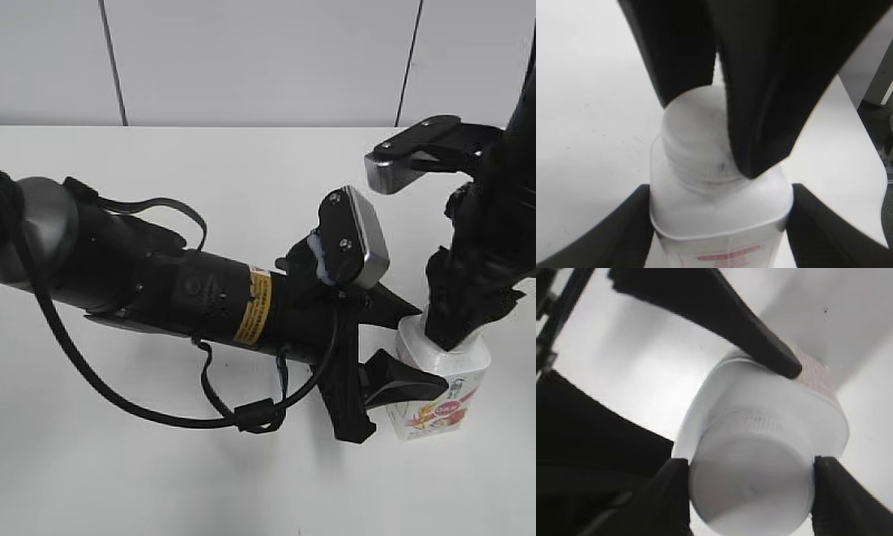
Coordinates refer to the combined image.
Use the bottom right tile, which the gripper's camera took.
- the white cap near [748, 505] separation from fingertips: 0.3 inches
